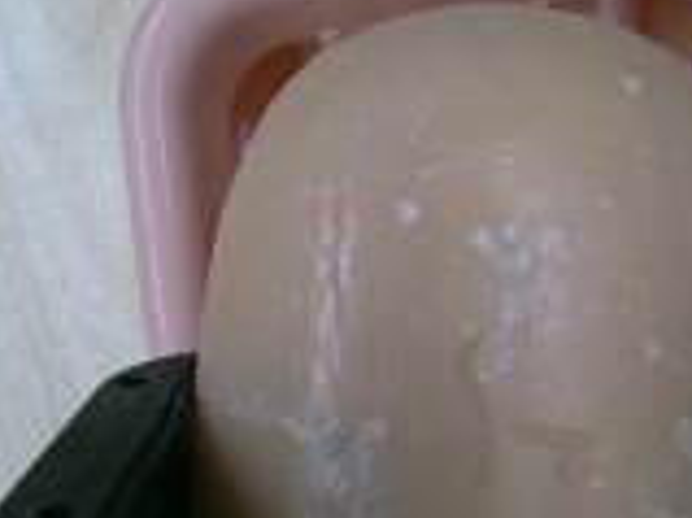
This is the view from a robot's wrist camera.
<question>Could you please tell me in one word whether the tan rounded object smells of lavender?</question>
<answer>Unknown</answer>
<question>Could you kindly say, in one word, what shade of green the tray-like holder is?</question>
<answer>Pink</answer>
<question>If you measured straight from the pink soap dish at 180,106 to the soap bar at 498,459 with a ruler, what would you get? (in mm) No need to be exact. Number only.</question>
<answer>61</answer>
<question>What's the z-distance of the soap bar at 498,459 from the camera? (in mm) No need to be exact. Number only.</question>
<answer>71</answer>
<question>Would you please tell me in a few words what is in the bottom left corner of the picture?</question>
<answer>A black gripper finger</answer>
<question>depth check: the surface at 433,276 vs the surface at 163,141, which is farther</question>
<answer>surface at 163,141</answer>
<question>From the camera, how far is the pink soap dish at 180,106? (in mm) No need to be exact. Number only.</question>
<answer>112</answer>
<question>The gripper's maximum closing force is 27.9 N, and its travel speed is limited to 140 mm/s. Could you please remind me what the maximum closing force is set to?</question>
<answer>The maximum closing force is set to 27.9 N.</answer>
